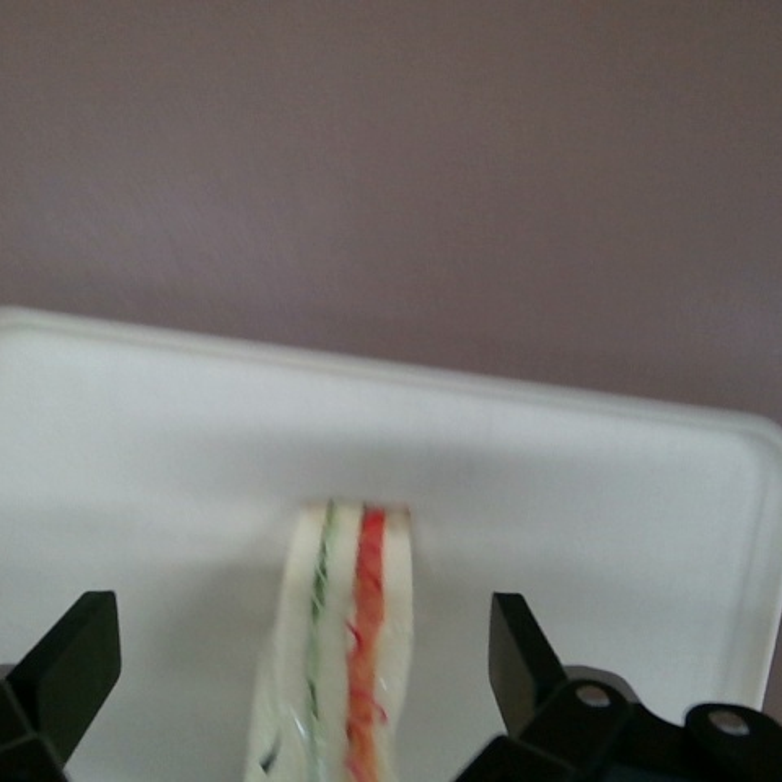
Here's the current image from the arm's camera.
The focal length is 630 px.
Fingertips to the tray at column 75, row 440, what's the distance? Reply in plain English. Close to 0.152 metres.
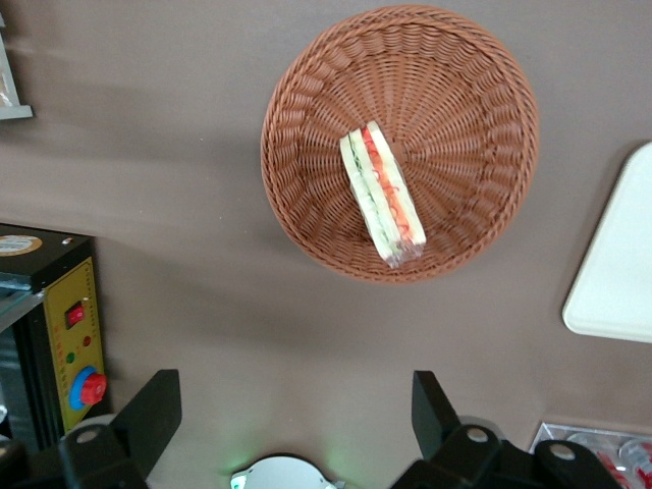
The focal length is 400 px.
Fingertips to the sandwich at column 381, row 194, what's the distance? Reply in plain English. Close to 0.271 metres.
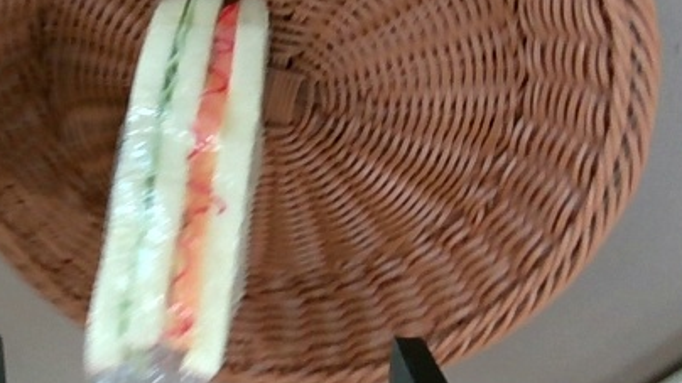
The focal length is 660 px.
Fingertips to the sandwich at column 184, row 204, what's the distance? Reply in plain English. Close to 0.086 metres.
